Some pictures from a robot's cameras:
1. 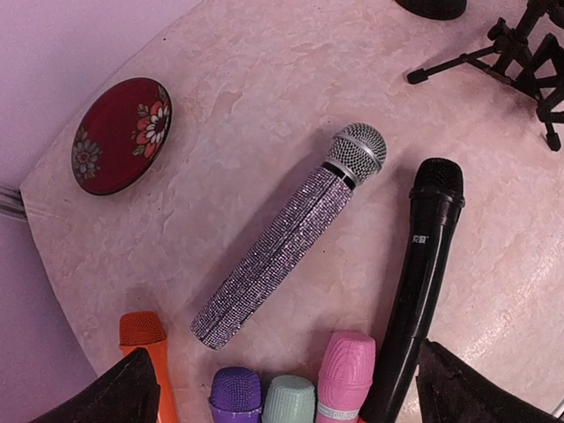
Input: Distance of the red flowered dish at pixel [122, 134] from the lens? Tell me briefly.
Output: Maybe 34.5 cm.
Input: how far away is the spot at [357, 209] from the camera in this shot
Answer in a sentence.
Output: I'd estimate 28.2 cm.
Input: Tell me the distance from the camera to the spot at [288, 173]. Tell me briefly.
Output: About 30.2 cm.
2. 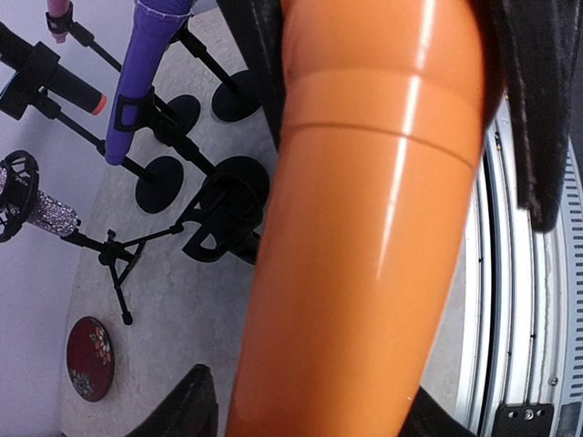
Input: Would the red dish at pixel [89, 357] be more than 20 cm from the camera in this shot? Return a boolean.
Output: True
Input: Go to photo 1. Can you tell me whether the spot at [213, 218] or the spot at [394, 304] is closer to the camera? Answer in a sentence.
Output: That would be the spot at [394, 304].
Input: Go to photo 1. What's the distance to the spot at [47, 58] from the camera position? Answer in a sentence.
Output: The spot at [47, 58] sits about 28.9 cm away.
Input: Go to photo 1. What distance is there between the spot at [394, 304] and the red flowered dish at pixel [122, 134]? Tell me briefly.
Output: 35.5 cm
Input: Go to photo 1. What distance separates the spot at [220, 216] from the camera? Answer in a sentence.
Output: I'd estimate 30.5 cm.
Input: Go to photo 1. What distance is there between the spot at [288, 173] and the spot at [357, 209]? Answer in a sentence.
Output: It comes to 7.5 cm.
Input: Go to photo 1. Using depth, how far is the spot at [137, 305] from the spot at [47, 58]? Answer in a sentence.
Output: I'd say 33.7 cm.
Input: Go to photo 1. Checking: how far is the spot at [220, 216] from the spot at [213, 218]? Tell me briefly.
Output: Roughly 0.8 cm.
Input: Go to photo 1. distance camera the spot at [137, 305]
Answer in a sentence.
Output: The depth is 30.1 cm.
